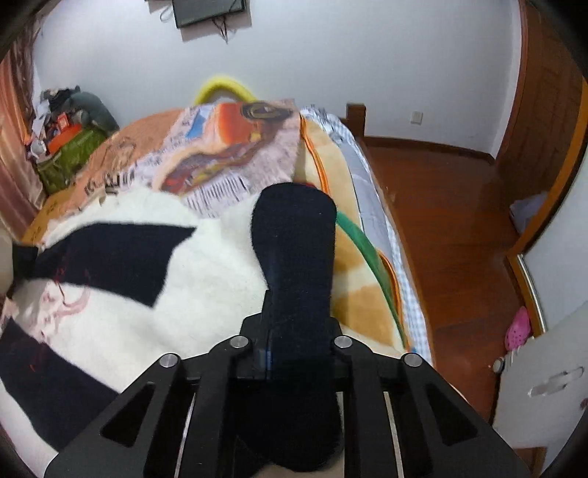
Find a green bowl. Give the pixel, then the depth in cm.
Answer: Green bowl not visible.
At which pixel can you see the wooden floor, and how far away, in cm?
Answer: column 452, row 236, 89 centimeters
